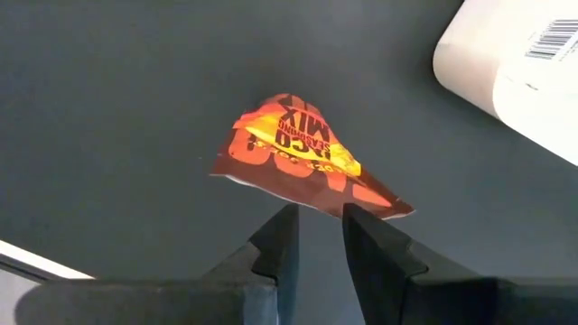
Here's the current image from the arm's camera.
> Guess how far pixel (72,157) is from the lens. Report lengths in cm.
The depth is 23.0cm.
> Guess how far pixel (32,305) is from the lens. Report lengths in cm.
The depth is 3.6cm.
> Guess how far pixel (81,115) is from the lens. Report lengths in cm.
The depth is 21.6cm.
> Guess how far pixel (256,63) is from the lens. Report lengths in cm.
The depth is 20.6cm.
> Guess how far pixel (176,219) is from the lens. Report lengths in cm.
The depth is 26.1cm.
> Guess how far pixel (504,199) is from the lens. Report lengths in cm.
The depth is 26.3cm.
